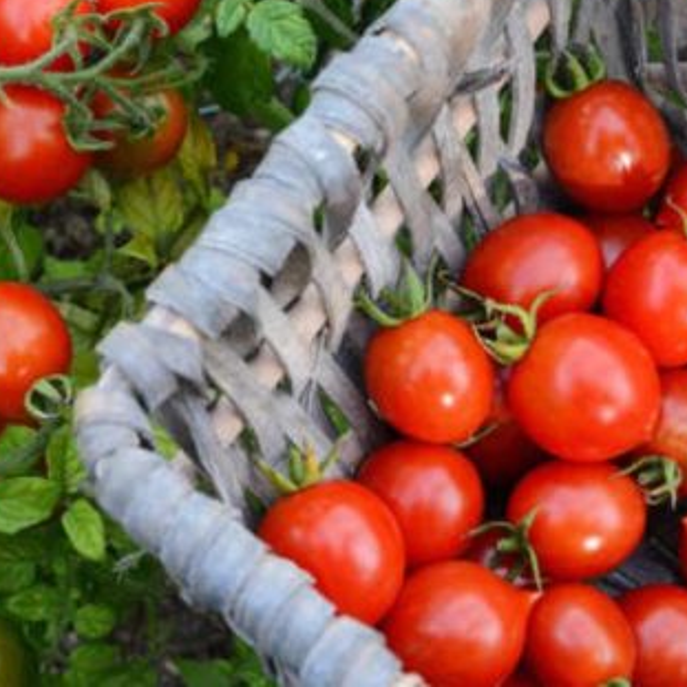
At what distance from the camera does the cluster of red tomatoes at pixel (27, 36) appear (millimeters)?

647 millimeters

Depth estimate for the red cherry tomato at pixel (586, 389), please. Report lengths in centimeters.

62.6 centimeters

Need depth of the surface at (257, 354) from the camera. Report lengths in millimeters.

603 millimeters

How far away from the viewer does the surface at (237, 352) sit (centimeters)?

59.4 centimeters

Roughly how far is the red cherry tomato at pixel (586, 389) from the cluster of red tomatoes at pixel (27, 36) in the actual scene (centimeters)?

16.4 centimeters

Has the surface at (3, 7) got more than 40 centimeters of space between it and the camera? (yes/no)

Yes

